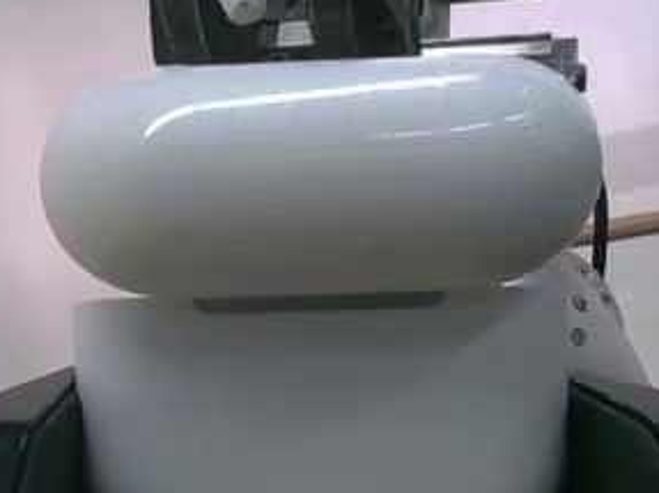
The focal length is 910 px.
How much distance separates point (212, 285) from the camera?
0.080 metres

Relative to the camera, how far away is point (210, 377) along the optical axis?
8.5 centimetres

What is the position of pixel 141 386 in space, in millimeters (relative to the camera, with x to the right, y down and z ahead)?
(-18, 13, 85)

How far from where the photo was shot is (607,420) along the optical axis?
0.082m

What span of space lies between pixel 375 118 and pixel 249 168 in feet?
0.036

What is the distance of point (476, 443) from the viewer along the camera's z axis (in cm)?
8.5

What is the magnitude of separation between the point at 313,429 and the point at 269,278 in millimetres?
16

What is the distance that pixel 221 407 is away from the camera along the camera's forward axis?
85 mm

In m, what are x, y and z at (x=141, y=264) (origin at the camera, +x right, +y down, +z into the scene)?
(-0.016, 0.002, 0.078)

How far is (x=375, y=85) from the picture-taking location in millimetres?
77

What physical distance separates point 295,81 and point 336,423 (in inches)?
1.26

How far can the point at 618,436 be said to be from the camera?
0.080m

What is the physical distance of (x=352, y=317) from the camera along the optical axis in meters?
0.086

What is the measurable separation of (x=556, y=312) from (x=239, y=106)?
0.035 metres

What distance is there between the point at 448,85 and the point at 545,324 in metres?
0.025

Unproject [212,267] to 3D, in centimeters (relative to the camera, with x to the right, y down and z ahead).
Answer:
(-1.0, 0.2, 7.8)

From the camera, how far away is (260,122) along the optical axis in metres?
0.076
